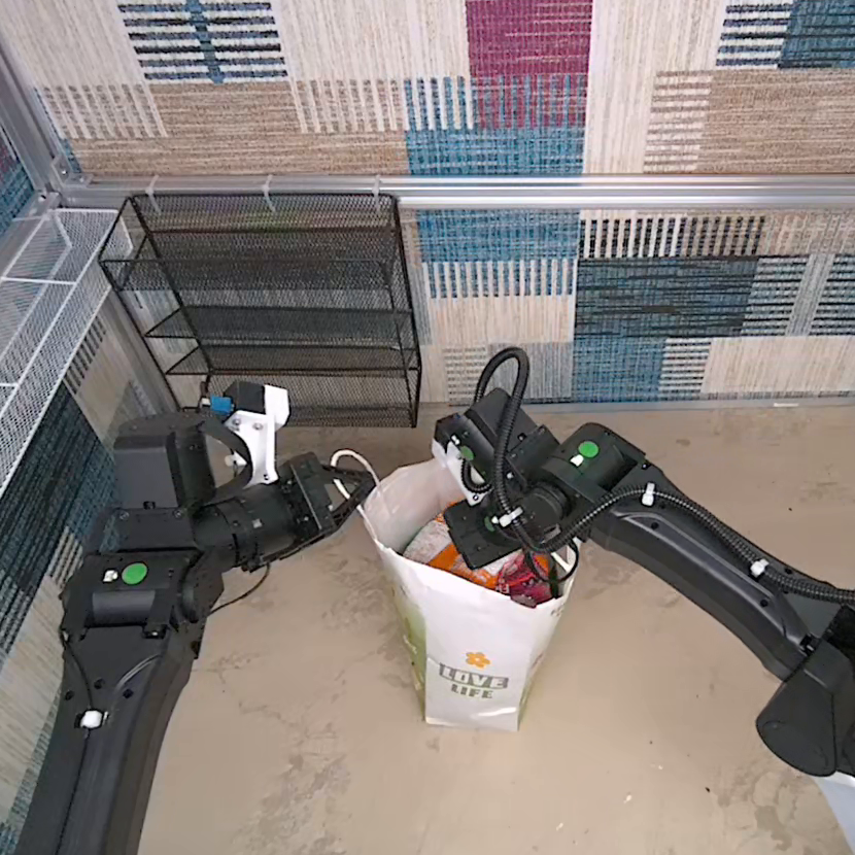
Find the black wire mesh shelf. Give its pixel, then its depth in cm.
(218, 293), 110.6 cm
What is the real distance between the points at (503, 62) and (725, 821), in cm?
86.6
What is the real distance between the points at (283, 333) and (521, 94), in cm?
49.6
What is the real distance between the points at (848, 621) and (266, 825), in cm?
64.2
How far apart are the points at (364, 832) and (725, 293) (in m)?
0.858
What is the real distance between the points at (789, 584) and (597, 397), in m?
0.760
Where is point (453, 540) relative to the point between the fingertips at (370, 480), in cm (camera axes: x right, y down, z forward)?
7.4, 5.7, 3.3
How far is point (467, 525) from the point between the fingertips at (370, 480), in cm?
10.1
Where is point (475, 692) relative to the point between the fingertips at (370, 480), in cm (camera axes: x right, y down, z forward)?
9.1, 22.3, 10.5
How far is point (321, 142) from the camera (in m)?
0.933
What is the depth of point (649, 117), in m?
0.928
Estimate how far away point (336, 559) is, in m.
1.061
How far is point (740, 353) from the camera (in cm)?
122.8
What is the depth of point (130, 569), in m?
0.500
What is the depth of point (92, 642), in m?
0.474
